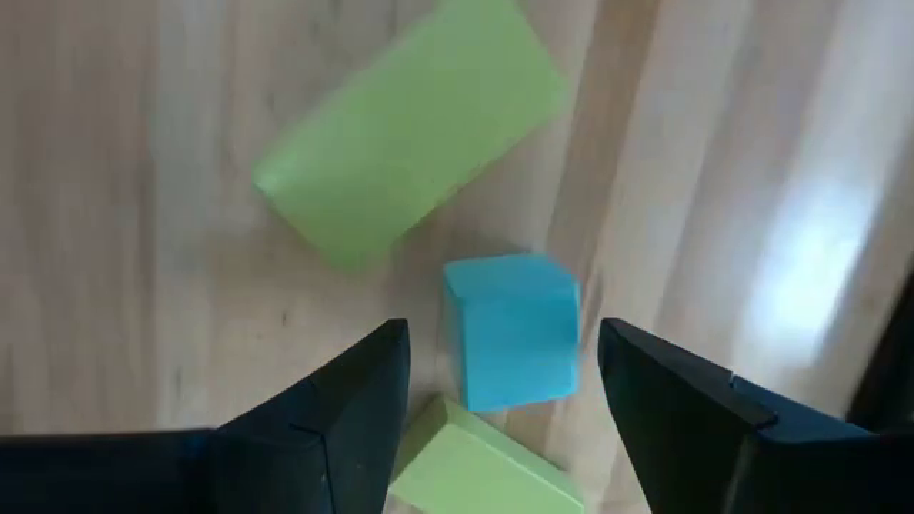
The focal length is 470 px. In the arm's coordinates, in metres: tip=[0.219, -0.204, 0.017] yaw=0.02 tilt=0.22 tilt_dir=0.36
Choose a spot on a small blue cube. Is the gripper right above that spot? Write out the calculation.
Small blue cube: at (510, 331)
Where the gripper would land: (510, 337)
Offset right in the picture: about -0.001 m
Offset up in the picture: about 0.003 m
Picture right, in the arm's axes = (cos(yaw), sin(yaw)) = (cos(0.02), sin(0.02)) = (1.000, 0.020)
Picture up, in the arm's axes = (-sin(yaw), cos(yaw)) = (-0.020, 1.000)
Move = offset right * picture right + offset up * picture up = -0.001 * (1.000, 0.020) + 0.003 * (-0.020, 1.000) = (-0.001, 0.003) m
Goal = tip + move = (0.219, -0.204) + (-0.001, 0.003) = (0.218, -0.201) m
Length of the move = sqrt((-0.001)^2 + 0.003^2) = 0.003 m
Lined up (within 0.02 m)? 0.003 < 0.02, so yes
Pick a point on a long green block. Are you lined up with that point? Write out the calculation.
Long green block: at (407, 136)
Where the gripper would land: (510, 337)
Offset right in the picture: about -0.023 m
Offset up in the picture: about 0.045 m
Picture right, in the arm's axes = (cos(yaw), sin(yaw)) = (cos(0.02), sin(0.02)) = (1.000, 0.020)
Picture up, in the arm's axes = (-sin(yaw), cos(yaw)) = (-0.020, 1.000)
Move = offset right * picture right + offset up * picture up = -0.023 * (1.000, 0.020) + 0.045 * (-0.020, 1.000) = (-0.024, 0.045) m
Goal = tip + move = (0.219, -0.204) + (-0.024, 0.045) = (0.195, -0.159) m
Length of the move = sqrt((-0.024)^2 + 0.045^2) = 0.051 m
Lined up (within 0.02 m)? 0.051 >= 0.02, so no
